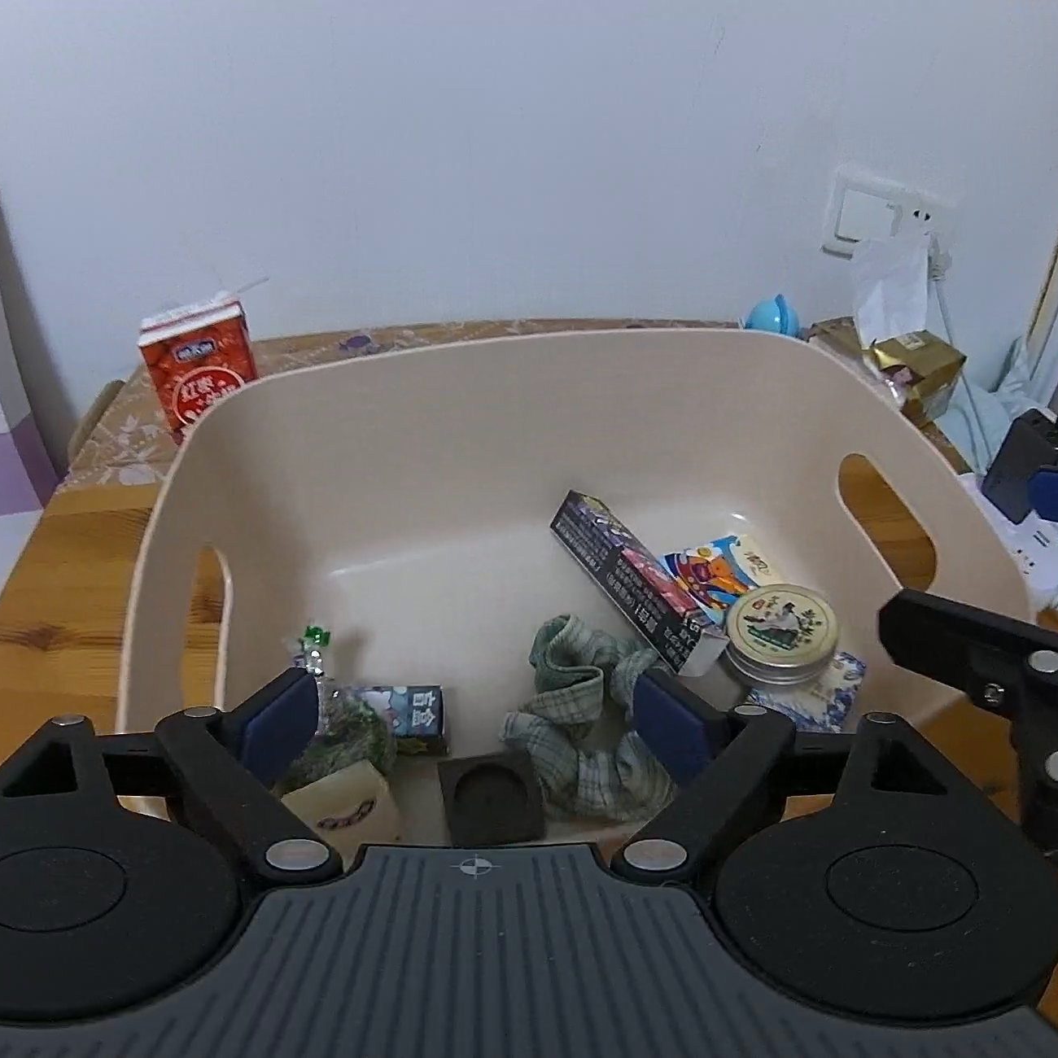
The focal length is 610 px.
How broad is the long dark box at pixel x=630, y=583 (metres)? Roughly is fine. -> around 0.03 m
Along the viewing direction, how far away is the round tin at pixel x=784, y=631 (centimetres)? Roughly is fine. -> around 24 cm
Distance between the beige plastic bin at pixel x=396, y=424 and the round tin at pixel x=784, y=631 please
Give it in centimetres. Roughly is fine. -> around 19 cm
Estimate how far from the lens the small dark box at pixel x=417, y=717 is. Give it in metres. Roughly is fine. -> around 0.23 m
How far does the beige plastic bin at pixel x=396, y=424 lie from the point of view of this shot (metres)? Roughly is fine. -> around 0.27 m
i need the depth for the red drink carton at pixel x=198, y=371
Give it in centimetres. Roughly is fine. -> around 28 cm
